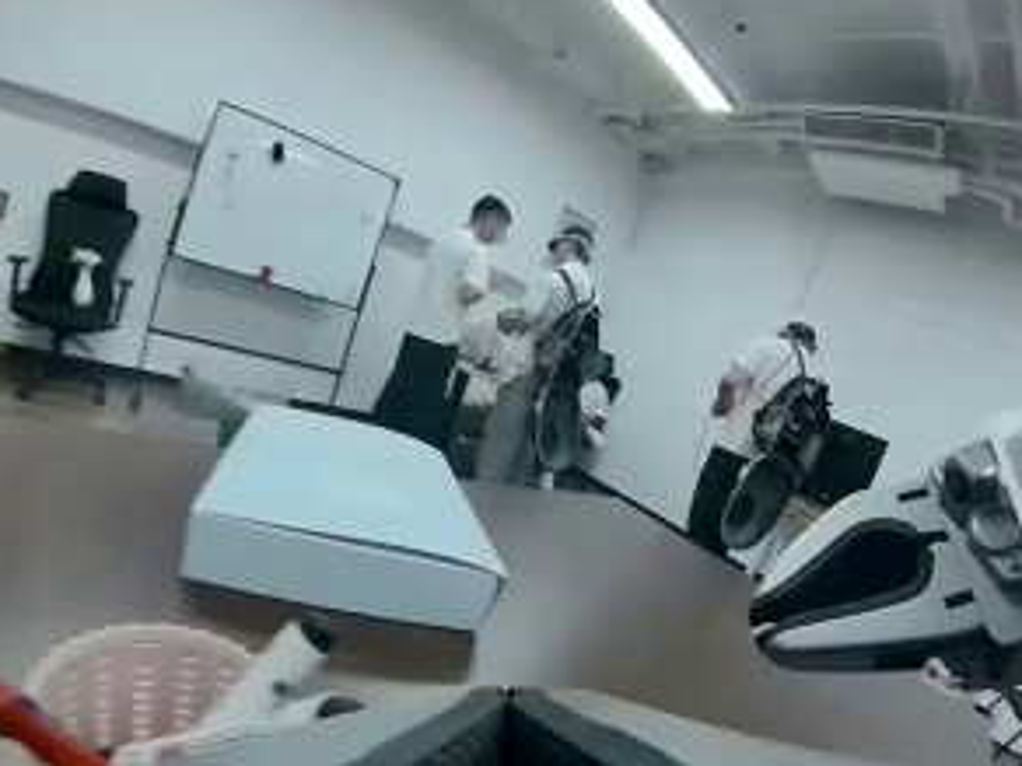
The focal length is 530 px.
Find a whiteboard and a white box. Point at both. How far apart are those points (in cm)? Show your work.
Whiteboard: at (281, 208), depth ≈ 284.4 cm
White box: at (323, 512), depth ≈ 40.5 cm
Gap in the image plane ≈ 181.6 cm
Depth gap = 284.4 - 40.5 = 243.9 cm
Distance = sqrt(gap in the image plane^2 + depth gap^2) = sqrt(181.6^2 + 243.9^2) = 304.1 cm
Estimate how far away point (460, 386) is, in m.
3.75
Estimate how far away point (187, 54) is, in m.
2.32
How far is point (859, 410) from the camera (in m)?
3.33
